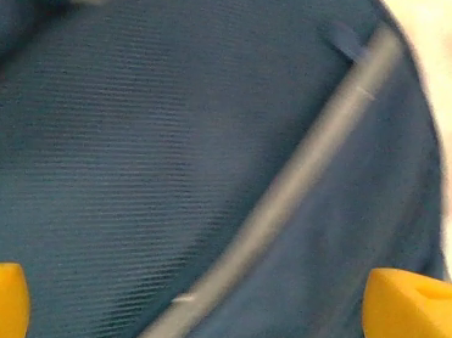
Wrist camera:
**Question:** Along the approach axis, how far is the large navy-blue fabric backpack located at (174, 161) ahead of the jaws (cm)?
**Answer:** 10.3 centimetres

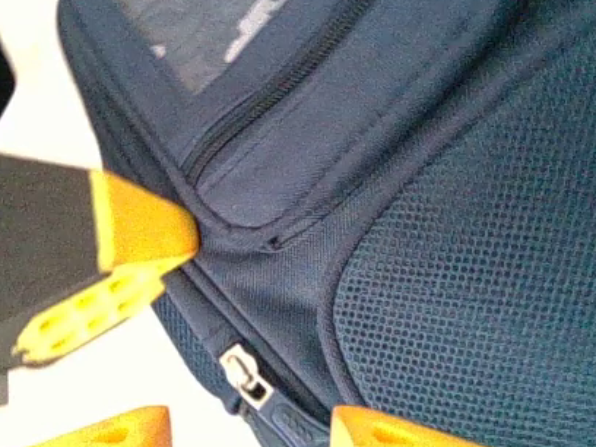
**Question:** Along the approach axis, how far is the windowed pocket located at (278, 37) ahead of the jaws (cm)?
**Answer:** 12.8 centimetres

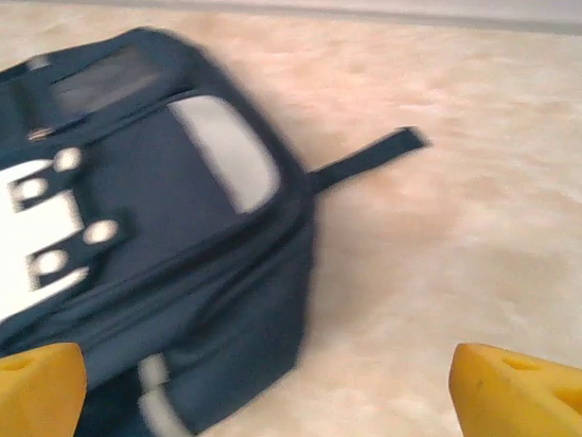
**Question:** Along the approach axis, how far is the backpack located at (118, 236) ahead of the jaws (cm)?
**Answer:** 13.7 centimetres

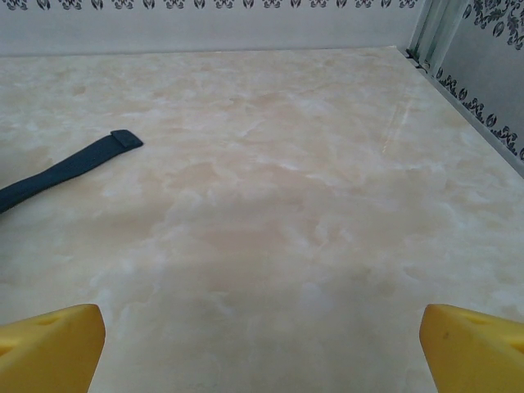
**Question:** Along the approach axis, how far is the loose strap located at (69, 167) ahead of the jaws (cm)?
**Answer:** 15.9 centimetres

